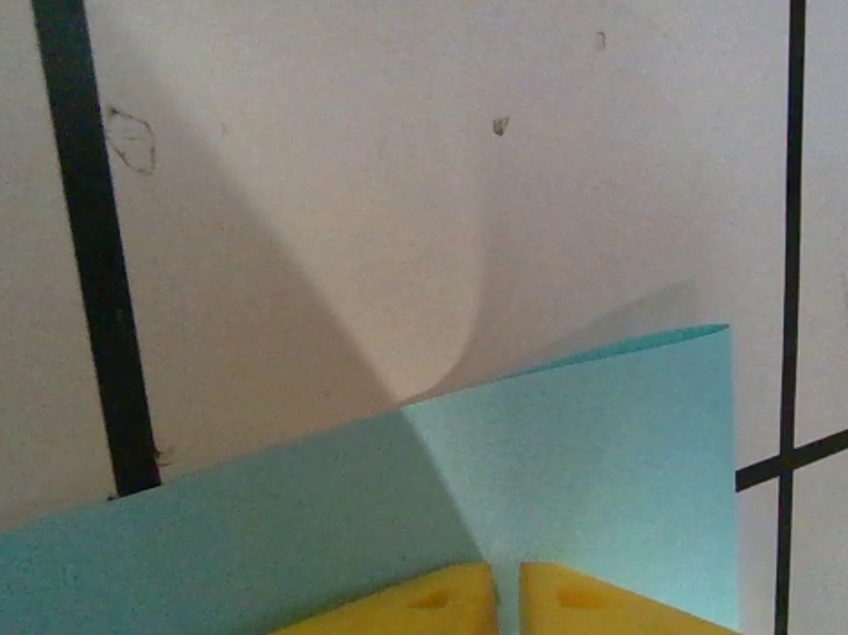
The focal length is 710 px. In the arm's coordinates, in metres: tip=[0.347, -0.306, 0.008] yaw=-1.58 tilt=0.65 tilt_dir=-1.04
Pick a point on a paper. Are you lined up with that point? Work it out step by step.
Paper: at (589, 462)
Going straight down, the gripper lands at: (499, 594)
Error right in the picture ≈ 0.014 m
Error up in the picture ≈ 0.016 m
Picture right, in the arm's axes = (cos(yaw), sin(yaw)) = (cos(-1.58), sin(-1.58)) = (-0.009, -1.000)
Picture up, in the arm's axes = (-sin(yaw), cos(yaw)) = (1.000, -0.009)
Move = error right · picture right + error up · picture up = 0.014 · (-0.009, -1.000) + 0.016 · (1.000, -0.009) = (0.016, -0.014) m
New position = tip + move = (0.347, -0.306) + (0.016, -0.014) = (0.363, -0.320) m
Distance to move = √(0.016² + (-0.014)²) = 0.021 m
Lined up (within 0.02 m)? 0.021 ≥ 0.02, so no
